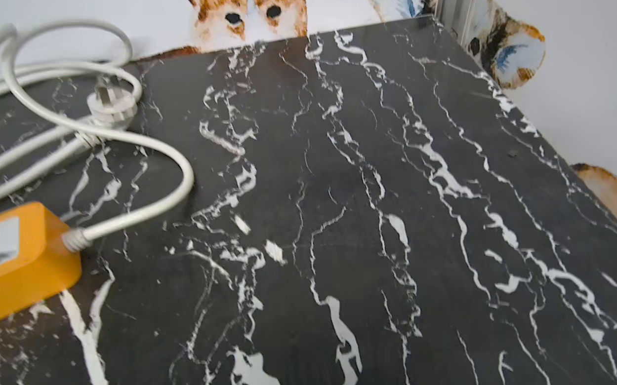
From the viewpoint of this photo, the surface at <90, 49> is 0.42 m away.
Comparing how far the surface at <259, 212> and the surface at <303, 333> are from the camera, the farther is the surface at <259, 212>.
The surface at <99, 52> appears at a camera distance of 0.42 m.
